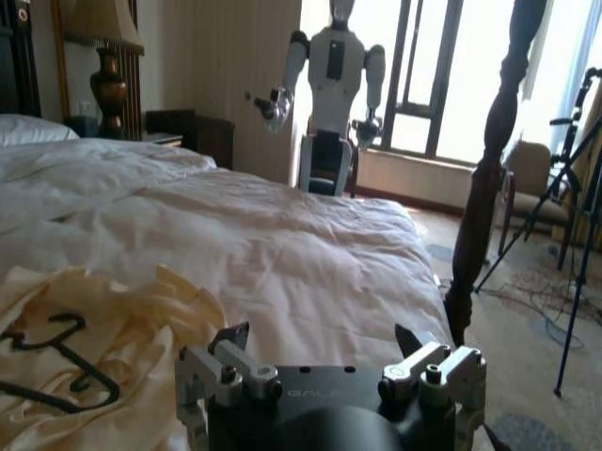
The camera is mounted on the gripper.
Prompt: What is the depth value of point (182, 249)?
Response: 776 millimeters

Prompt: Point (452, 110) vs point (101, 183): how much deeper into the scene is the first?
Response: 3129 millimeters

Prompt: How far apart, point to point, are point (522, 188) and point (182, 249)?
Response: 3712 millimeters

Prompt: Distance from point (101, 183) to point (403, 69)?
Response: 3995 millimeters

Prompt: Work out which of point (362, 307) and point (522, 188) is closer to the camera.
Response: Point (362, 307)

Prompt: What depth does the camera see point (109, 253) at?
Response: 722 millimeters

